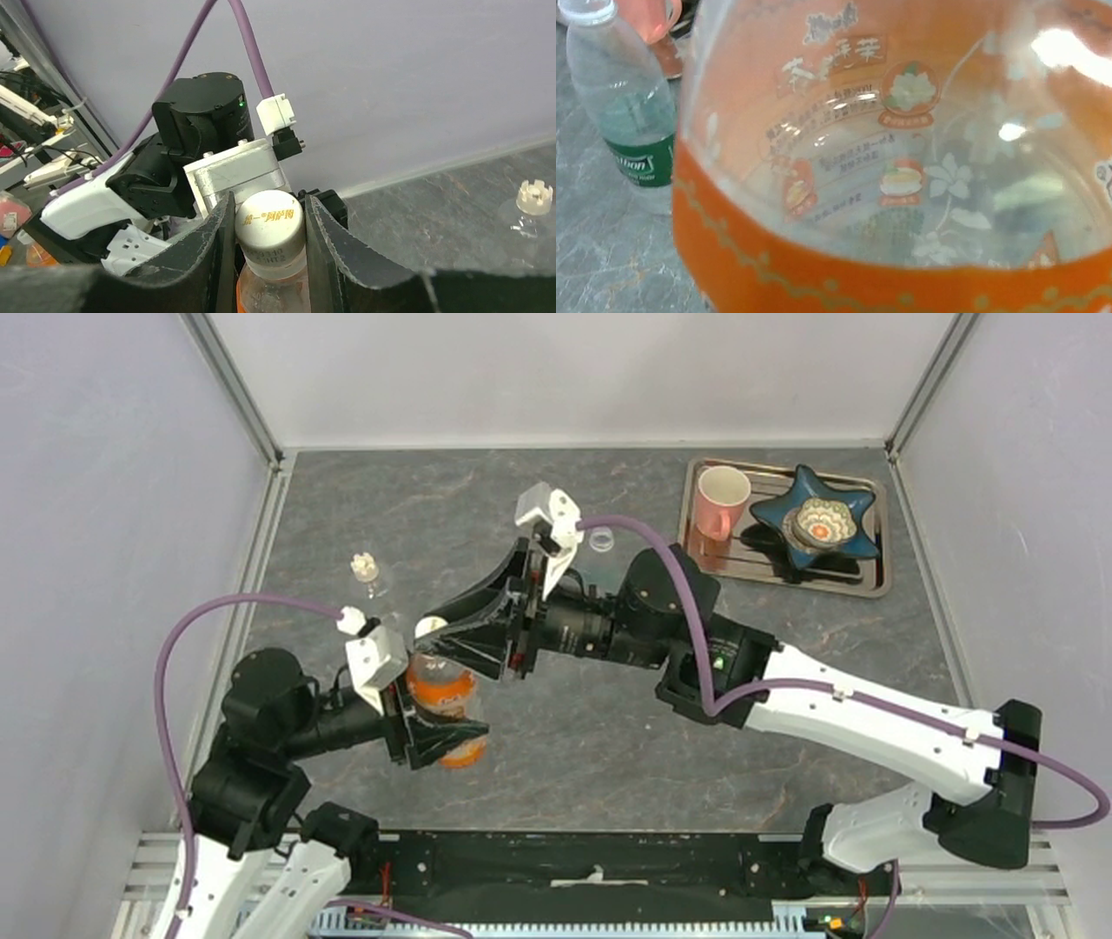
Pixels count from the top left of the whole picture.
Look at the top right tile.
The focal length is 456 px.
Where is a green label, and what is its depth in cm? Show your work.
Pixel: (641, 163)
Endpoints: (618, 165), (672, 160)
Span in pixels = √((672 − 618)² + (165 − 160)²) = 54 px
Actual span ≈ 4.5 cm
Depth = focal length × actual span / span in pixels = 456 × 4.5 / 54 = 38.0 cm
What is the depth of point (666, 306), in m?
0.409
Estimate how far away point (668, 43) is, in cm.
59.3
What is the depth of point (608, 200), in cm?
45.8
